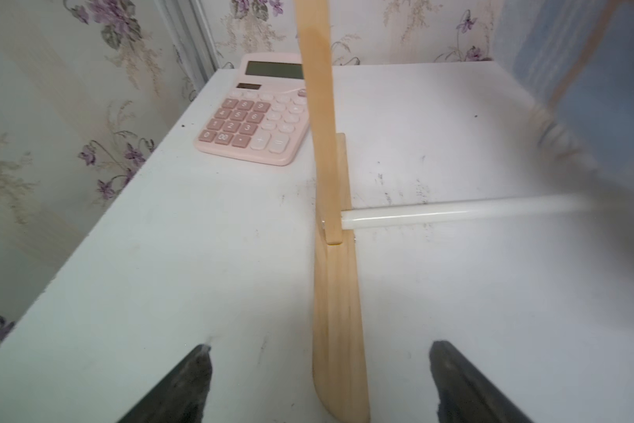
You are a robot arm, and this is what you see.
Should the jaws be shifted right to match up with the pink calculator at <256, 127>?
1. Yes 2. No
2.
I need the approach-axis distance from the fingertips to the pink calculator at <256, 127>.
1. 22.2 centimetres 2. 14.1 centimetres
1.
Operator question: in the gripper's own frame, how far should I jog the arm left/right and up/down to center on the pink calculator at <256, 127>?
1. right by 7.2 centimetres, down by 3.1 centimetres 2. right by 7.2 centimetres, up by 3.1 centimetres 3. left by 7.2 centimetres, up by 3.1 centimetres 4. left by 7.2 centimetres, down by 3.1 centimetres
3.
